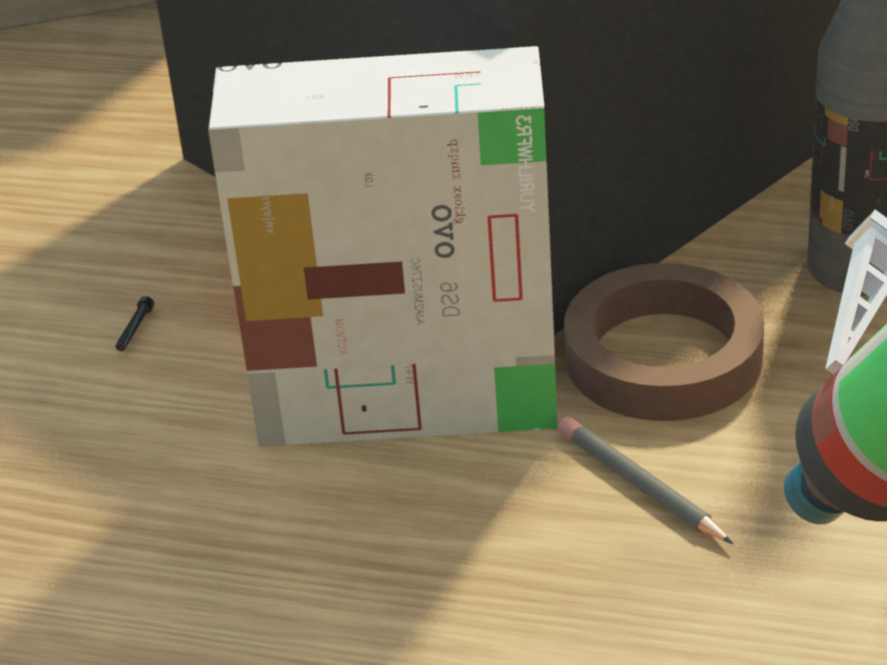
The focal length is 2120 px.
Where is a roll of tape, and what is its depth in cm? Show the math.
Location: (667, 383)
Endpoints: (565, 342), (763, 342)
Apparent size = 763 − 565 = 198 px
True size ≈ 10.4 cm
Distance = focal length × true size ÷ apparent size = 2120 × 10.4 ÷ 198 = 111.4 cm
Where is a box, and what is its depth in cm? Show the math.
Location: (389, 244)
Endpoints: (228, 258), (548, 237)
Apparent size = √((548 − 228)² + (258 − 237)²) = 321 px
True size ≈ 15.7 cm
Distance = focal length × true size ÷ apparent size = 2120 × 15.7 ÷ 321 = 103.7 cm
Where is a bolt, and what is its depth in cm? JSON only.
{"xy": [135, 321], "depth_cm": 119.5}
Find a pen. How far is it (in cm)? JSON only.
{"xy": [641, 478], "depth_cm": 106.1}
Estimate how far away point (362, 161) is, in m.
1.003
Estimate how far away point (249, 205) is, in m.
1.017
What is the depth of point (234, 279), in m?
1.045
